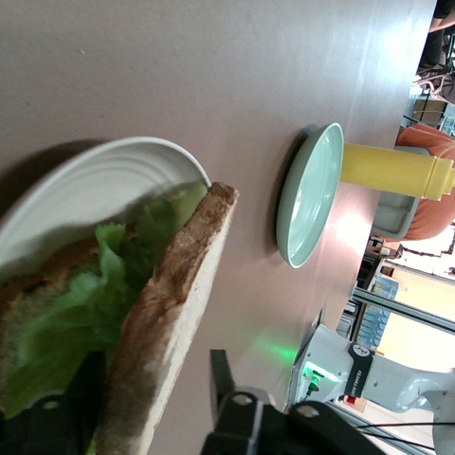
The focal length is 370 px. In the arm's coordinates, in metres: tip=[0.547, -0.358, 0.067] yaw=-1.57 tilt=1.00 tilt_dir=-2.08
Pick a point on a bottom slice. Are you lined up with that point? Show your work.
Bottom slice: pixel (5, 307)
Where the gripper would land, going straight down: (82, 323)
Error right in the picture ≈ -0.030 m
Error up in the picture ≈ 0.027 m
Picture right, in the arm's axes = (cos(yaw), sin(yaw)) = (cos(-1.57), sin(-1.57)) = (0.001, -1.000)
Picture up, in the arm's axes = (-sin(yaw), cos(yaw)) = (1.000, 0.001)
Move = error right × picture right + error up × picture up = -0.030 × (0.001, -1.000) + 0.027 × (1.000, 0.001) = (0.027, 0.030) m
Target = tip + move = (0.547, -0.358) + (0.027, 0.030) = (0.574, -0.328) m
Length of the move = √(0.027² + 0.030²) = 0.040 m
Lined up (within 0.02 m)? 0.040 ≥ 0.02, so no
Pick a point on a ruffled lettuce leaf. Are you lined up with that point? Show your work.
Ruffled lettuce leaf: pixel (99, 299)
Where the gripper would land, going straight down: (82, 323)
Error right in the picture ≈ 0.012 m
Error up in the picture ≈ 0.009 m
Picture right, in the arm's axes = (cos(yaw), sin(yaw)) = (cos(-1.57), sin(-1.57)) = (0.001, -1.000)
Picture up, in the arm's axes = (-sin(yaw), cos(yaw)) = (1.000, 0.001)
Move = error right × picture right + error up × picture up = 0.012 × (0.001, -1.000) + 0.009 × (1.000, 0.001) = (0.009, -0.012) m
Target = tip + move = (0.547, -0.358) + (0.009, -0.012) = (0.556, -0.370) m
Length of the move = √(0.009² + (-0.012)²) = 0.015 m
Lined up (within 0.02 m)? 0.015 < 0.02, so yes
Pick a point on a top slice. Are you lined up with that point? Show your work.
Top slice: pixel (183, 265)
Where the gripper would land, going straight down: (82, 323)
Error right in the picture ≈ 0.021 m
Error up in the picture ≈ 0.044 m
Picture right, in the arm's axes = (cos(yaw), sin(yaw)) = (cos(-1.57), sin(-1.57)) = (0.001, -1.000)
Picture up, in the arm's axes = (-sin(yaw), cos(yaw)) = (1.000, 0.001)
Move = error right × picture right + error up × picture up = 0.021 × (0.001, -1.000) + 0.044 × (1.000, 0.001) = (0.044, -0.021) m
Target = tip + move = (0.547, -0.358) + (0.044, -0.021) = (0.591, -0.379) m
Length of the move = √(0.044² + (-0.021)²) = 0.049 m
Lined up (within 0.02 m)? 0.049 ≥ 0.02, so no
